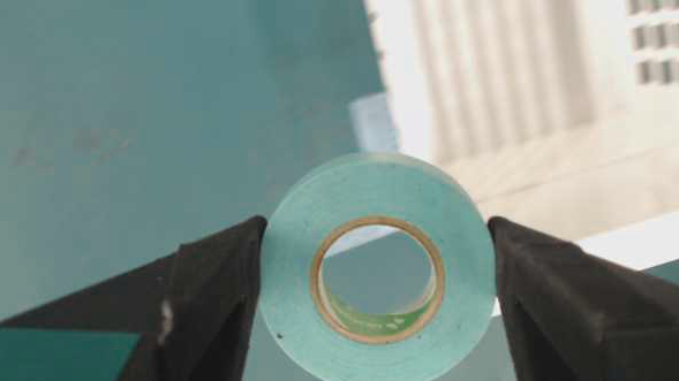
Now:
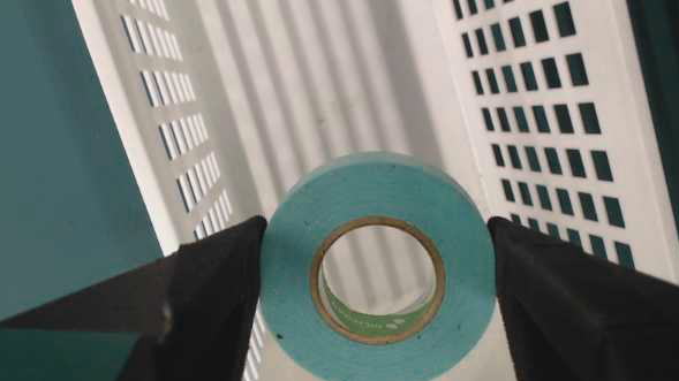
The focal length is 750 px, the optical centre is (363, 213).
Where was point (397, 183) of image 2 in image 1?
moved
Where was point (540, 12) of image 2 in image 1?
out of view
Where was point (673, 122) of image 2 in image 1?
out of view
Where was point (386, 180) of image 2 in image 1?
moved
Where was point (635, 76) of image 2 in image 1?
out of view
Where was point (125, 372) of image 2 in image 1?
on the gripper
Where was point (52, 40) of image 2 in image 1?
out of view
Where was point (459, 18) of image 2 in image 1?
out of view
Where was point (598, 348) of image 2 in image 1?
on the gripper
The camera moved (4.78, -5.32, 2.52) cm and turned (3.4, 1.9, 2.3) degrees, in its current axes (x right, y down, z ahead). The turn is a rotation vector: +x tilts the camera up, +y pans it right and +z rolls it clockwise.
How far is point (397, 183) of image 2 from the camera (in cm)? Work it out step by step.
Same point in image 1: it moved, so can't triangulate
Depth ≈ 15.6 cm
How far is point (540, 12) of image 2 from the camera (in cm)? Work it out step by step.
Same point in image 1: out of view, so can't triangulate
Depth ≈ 25.1 cm
